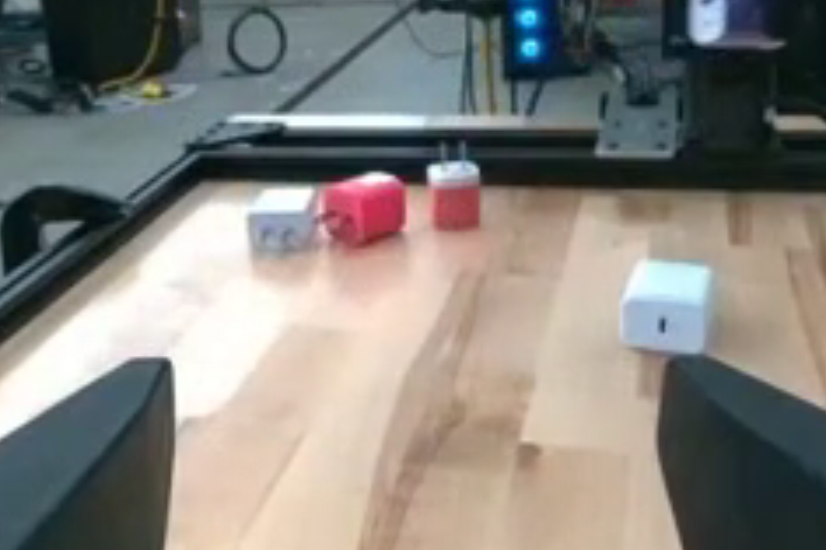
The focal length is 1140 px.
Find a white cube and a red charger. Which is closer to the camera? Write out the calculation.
White cube: pixel (673, 289), depth: about 52.1 cm
Red charger: pixel (362, 204), depth: about 67.4 cm
Comparison: 52.1 < 67.4
Answer: white cube
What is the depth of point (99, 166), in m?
3.802
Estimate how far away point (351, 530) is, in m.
0.412
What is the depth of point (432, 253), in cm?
66.0
